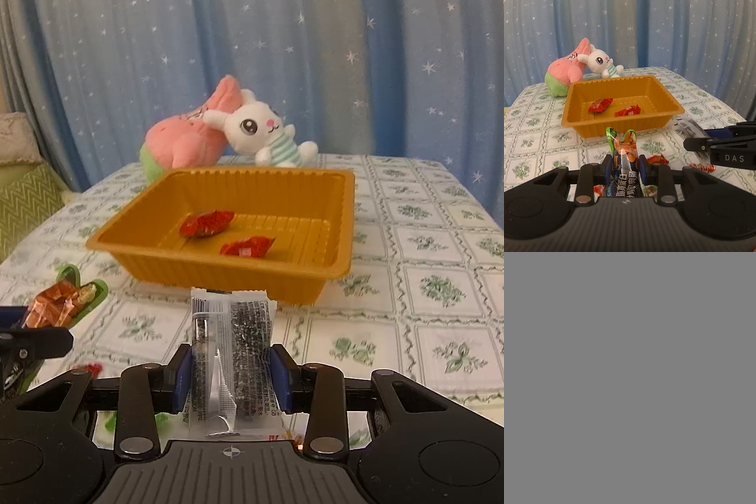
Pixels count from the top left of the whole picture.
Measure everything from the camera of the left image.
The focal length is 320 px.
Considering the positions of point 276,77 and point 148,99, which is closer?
point 276,77

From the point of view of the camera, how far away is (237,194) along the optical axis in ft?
1.473

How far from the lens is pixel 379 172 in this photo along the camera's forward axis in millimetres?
579

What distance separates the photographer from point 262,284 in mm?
289

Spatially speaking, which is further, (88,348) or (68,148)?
(68,148)

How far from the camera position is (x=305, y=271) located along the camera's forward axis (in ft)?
0.824

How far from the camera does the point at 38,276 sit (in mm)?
393

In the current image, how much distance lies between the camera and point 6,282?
1.269 ft

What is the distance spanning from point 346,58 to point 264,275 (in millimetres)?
555

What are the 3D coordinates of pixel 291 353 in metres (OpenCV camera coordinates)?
(0.034, 0.083, 0.258)

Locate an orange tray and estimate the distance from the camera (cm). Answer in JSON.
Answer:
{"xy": [336, 273], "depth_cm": 24.3}

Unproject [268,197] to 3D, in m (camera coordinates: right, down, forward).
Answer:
(0.023, -0.074, 0.437)

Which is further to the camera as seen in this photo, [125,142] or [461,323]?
[125,142]

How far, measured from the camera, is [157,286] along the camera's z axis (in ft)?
1.154

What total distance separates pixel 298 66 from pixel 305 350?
0.713 m

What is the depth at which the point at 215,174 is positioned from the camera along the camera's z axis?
0.447 meters

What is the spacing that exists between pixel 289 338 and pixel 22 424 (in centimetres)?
24.0

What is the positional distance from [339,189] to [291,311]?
17.9cm
